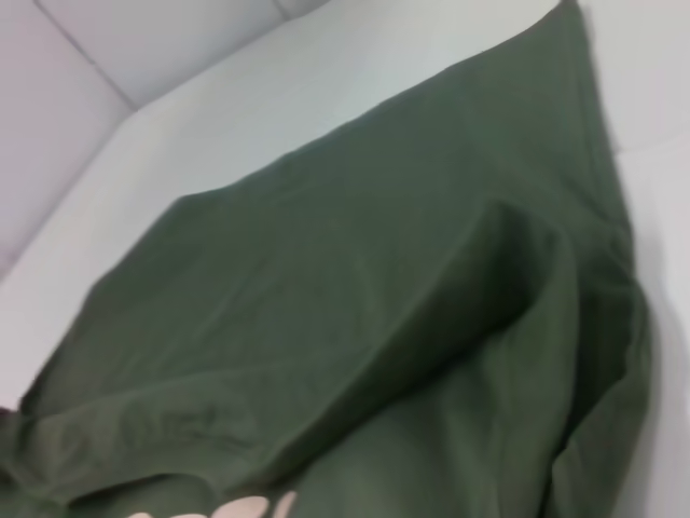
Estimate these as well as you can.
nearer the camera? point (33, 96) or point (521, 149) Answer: Point (521, 149).
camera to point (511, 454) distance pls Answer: 10.2 in.
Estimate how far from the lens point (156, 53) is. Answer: 43.7 in.
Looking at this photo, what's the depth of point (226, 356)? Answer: 16.9 in.
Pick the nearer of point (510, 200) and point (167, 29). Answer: Point (510, 200).
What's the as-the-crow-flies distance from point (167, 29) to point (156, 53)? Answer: 2.3 in.
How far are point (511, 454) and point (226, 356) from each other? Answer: 8.8 in.
